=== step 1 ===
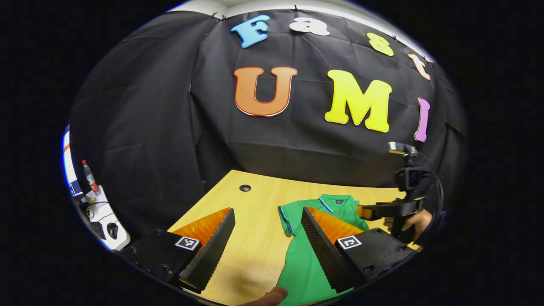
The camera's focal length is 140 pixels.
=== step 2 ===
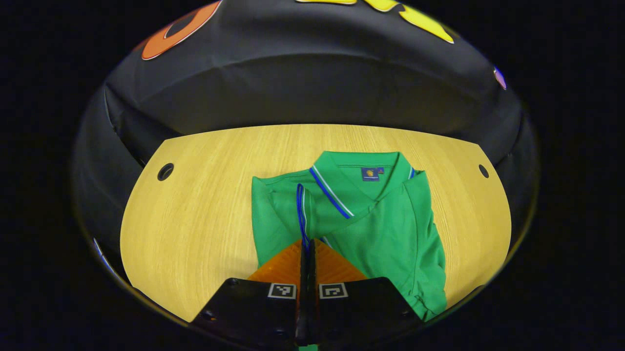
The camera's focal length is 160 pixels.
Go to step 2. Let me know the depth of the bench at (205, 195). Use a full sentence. The distance from the camera to the bench at (205, 195) is 23.0 cm.
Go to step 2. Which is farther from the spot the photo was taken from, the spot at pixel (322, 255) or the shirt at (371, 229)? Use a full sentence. Comparing the shirt at (371, 229) and the spot at pixel (322, 255), the more distant object is the shirt at (371, 229).
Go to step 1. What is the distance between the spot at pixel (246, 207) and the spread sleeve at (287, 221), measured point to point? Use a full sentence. Measured point to point, the spot at pixel (246, 207) and the spread sleeve at (287, 221) are 16.2 cm apart.
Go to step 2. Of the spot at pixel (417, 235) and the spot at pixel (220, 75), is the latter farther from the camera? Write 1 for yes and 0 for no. 1
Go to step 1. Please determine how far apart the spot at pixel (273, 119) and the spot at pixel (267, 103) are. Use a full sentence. A string stretched from the spot at pixel (273, 119) to the spot at pixel (267, 103) would measure 9.5 cm.
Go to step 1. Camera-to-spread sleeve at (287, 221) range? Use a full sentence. The camera is separated from the spread sleeve at (287, 221) by 39.7 cm.
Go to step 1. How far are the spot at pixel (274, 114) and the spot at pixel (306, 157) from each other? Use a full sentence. The Euclidean distance from the spot at pixel (274, 114) to the spot at pixel (306, 157) measures 27.5 cm.
